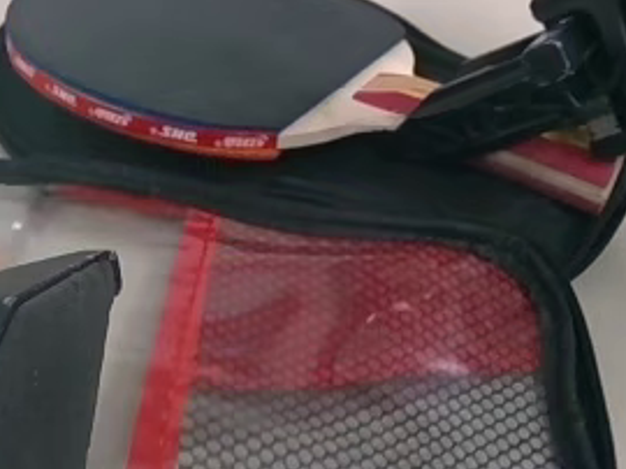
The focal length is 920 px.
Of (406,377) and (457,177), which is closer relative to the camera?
(406,377)

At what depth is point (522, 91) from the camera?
0.925ft

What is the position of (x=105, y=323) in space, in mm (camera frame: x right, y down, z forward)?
(-23, 10, 102)

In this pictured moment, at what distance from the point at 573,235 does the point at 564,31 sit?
0.220 ft

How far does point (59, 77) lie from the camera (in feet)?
1.110

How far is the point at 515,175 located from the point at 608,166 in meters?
0.031

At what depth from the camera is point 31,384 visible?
3.06 inches

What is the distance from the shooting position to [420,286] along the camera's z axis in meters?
0.268

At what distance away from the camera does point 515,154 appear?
309 mm

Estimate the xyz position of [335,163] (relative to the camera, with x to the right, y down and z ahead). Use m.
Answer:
(0.008, -0.025, 0.324)

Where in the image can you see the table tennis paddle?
[195,38]

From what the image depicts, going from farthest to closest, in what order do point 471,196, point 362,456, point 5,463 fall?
point 471,196 > point 362,456 > point 5,463

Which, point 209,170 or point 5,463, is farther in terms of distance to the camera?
point 209,170

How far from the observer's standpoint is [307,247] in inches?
10.97

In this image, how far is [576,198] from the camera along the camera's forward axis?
0.303 meters

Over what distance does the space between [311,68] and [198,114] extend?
57mm

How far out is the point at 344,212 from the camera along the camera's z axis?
0.291 metres

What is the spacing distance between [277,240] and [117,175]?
68mm
